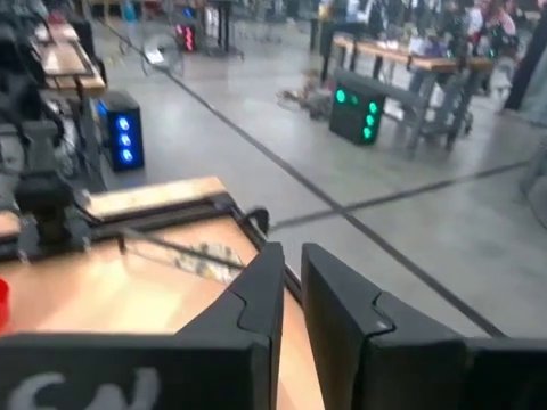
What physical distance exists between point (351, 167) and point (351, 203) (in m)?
0.618

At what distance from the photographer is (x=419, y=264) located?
6.972 ft

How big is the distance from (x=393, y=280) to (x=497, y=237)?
944 mm

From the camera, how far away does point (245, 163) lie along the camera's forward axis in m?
3.043

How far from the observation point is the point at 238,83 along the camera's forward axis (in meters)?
4.896

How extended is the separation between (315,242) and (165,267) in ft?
5.225

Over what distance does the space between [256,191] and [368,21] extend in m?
2.243

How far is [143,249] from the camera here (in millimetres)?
728

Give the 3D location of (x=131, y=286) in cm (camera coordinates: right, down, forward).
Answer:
(-25.1, 14.3, 64.2)

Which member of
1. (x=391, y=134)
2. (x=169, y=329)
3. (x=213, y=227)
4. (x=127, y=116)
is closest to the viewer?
(x=169, y=329)

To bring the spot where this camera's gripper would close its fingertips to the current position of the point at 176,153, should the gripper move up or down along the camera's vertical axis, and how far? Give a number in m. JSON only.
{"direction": "up", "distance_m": 0.455}

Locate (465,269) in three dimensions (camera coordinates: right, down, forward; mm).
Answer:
(1071, 360, 2119)

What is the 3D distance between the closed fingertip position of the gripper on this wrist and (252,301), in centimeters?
4.1

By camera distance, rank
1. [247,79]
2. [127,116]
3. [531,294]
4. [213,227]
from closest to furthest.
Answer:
1. [213,227]
2. [531,294]
3. [127,116]
4. [247,79]

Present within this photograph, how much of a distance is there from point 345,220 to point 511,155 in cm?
226.6

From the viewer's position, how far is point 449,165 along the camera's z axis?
3355mm

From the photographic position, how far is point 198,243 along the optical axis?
0.765 meters

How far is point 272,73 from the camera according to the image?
17.145 ft

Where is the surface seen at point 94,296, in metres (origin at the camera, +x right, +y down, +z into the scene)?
(-0.305, 0.156, 0.613)

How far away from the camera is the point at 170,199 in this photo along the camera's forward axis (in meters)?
0.894

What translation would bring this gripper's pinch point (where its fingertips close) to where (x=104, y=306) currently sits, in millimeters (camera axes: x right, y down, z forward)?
(-285, 149, 486)

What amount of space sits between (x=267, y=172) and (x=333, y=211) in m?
0.674

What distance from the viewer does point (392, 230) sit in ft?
7.894

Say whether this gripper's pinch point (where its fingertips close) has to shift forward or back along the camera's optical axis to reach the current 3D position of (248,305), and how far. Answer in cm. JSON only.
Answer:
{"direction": "back", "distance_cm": 4.2}

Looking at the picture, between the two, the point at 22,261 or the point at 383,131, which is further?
the point at 383,131

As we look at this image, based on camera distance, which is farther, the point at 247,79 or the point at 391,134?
the point at 247,79

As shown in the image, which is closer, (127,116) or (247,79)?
(127,116)
